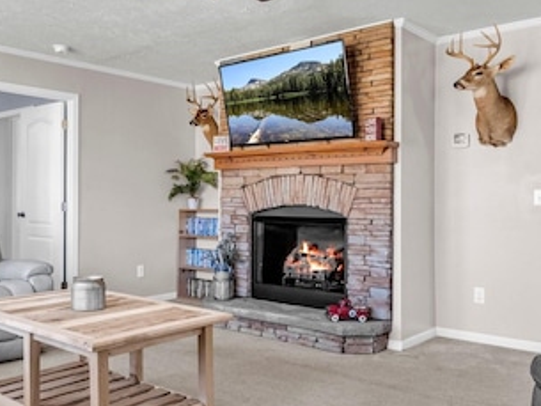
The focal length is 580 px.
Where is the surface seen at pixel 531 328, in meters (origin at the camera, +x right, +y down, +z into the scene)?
(1.83, 0.89, 4.31)

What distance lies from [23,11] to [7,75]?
1.11 metres

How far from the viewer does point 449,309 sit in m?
4.67

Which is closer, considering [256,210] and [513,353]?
[513,353]

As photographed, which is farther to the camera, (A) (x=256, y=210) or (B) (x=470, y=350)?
(A) (x=256, y=210)

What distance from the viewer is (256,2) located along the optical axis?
3.77m

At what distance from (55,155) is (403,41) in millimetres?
3238

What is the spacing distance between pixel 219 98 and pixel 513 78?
271 centimetres

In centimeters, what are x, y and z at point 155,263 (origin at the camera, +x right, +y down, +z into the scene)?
(-123, 63, 601)

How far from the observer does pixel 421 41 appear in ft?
14.9

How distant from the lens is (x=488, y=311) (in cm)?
449

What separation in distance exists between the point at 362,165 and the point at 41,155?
310 centimetres

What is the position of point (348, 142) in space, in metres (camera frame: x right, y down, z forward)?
(0.56, -0.45, 4.38)

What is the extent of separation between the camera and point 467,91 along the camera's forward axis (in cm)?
456

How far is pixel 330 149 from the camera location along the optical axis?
4.53m

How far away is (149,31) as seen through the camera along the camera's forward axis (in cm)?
434

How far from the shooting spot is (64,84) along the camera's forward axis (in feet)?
17.0

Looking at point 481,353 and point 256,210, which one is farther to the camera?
point 256,210

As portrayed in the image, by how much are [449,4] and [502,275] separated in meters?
1.96

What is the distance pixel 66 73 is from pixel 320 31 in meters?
2.35

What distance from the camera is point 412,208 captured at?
446cm
